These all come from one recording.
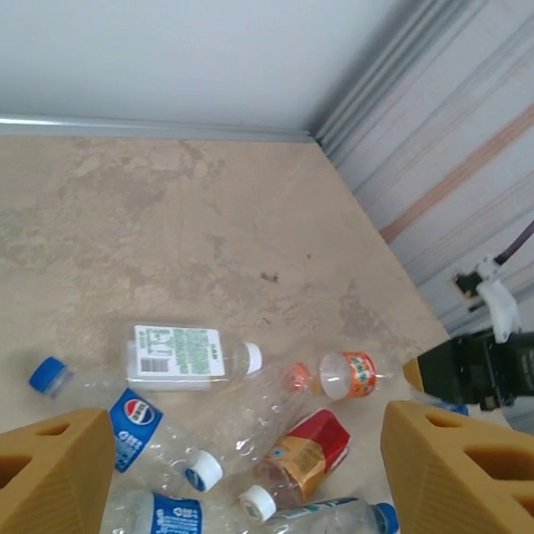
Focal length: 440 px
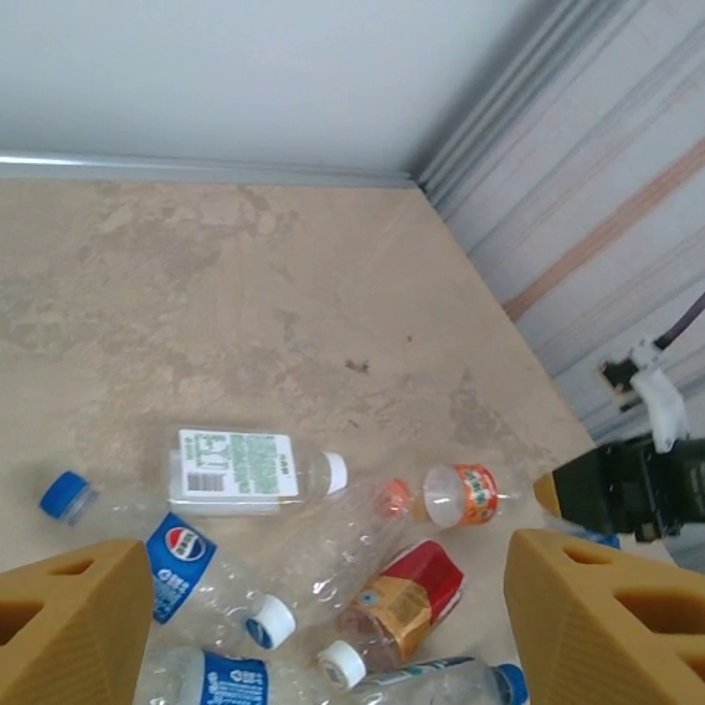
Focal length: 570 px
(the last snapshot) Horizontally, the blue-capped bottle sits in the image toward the left.
